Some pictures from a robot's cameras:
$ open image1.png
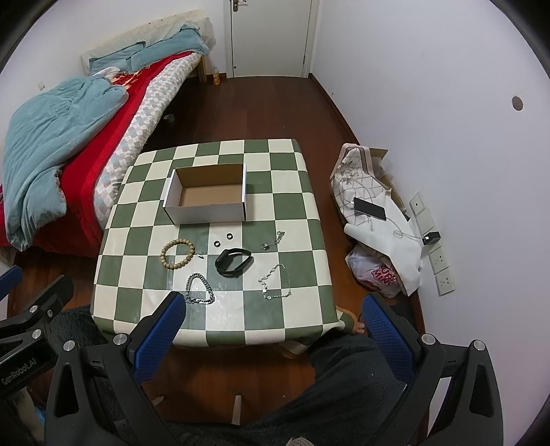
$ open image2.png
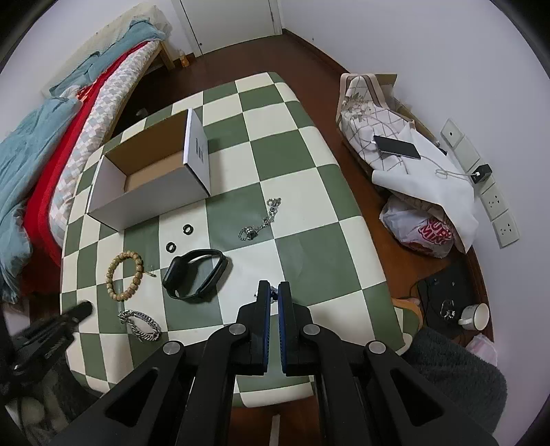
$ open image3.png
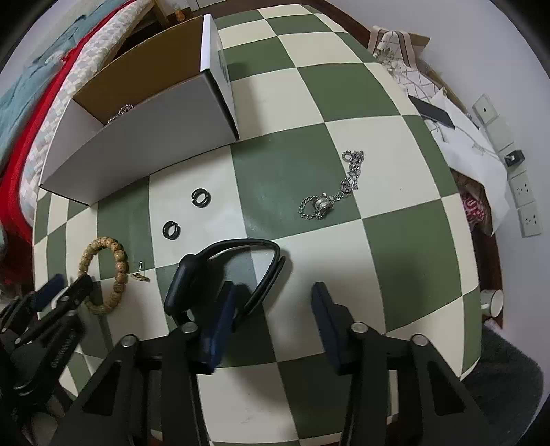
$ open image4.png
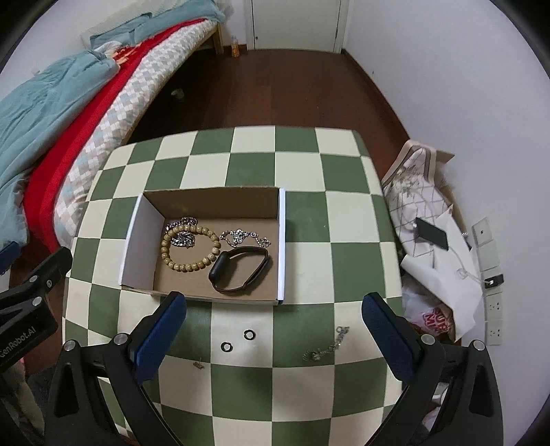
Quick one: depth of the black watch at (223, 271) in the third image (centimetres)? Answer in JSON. {"result_cm": 13.2}
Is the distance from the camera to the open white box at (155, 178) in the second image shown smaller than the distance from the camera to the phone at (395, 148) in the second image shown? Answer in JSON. {"result": true}
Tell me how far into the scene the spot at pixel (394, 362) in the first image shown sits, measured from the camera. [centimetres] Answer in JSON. {"result_cm": 6.7}
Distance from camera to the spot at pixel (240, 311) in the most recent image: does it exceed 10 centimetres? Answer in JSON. {"result": true}
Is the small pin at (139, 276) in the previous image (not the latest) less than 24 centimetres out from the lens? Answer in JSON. {"result": true}
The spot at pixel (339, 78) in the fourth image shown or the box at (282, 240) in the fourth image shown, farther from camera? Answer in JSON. {"result": "spot at pixel (339, 78) in the fourth image shown"}
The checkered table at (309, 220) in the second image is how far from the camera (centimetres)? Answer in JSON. {"result_cm": 23.3}
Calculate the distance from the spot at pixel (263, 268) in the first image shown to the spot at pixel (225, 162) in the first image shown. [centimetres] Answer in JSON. {"result_cm": 32.4}
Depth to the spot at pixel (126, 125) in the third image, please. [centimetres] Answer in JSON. {"result_cm": 9.1}
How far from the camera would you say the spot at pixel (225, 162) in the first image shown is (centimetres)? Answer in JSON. {"result_cm": 56.3}
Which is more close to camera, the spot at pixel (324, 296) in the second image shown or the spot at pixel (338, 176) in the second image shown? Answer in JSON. {"result": "spot at pixel (324, 296) in the second image shown"}
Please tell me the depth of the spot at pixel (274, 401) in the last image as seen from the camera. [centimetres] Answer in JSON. {"result_cm": 19.4}
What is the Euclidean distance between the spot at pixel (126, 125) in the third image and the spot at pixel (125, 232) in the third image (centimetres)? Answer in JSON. {"result_cm": 9.1}
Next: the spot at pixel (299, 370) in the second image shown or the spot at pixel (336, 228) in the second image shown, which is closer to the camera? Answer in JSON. {"result": "spot at pixel (299, 370) in the second image shown"}
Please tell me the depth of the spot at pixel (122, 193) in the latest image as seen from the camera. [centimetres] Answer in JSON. {"result_cm": 30.6}
